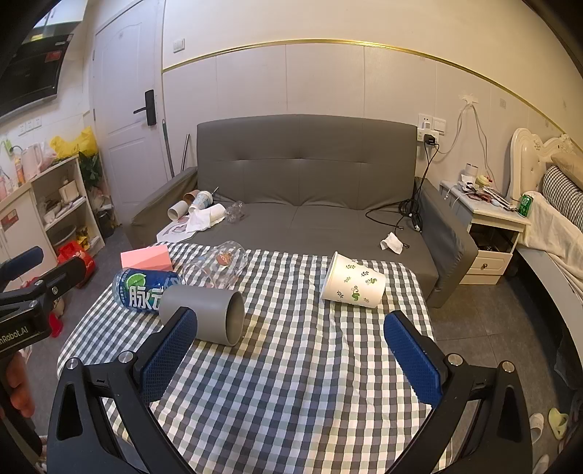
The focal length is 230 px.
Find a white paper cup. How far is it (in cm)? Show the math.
Location: (351, 282)
Opposite edges: (349, 303), (361, 264)
Apparent size = sqrt((361 - 349)^2 + (303 - 264)^2) = 41 px
Physical size ≈ 5.6 cm
Depth = focal length * physical size / apparent size = 230 * 5.6 / 41 = 31.4 cm
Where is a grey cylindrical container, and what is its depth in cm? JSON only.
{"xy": [219, 310], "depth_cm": 23.9}
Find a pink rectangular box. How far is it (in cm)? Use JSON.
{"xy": [155, 257], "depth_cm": 35.6}
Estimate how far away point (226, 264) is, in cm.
33.1
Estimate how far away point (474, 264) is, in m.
0.905
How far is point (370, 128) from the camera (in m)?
0.916
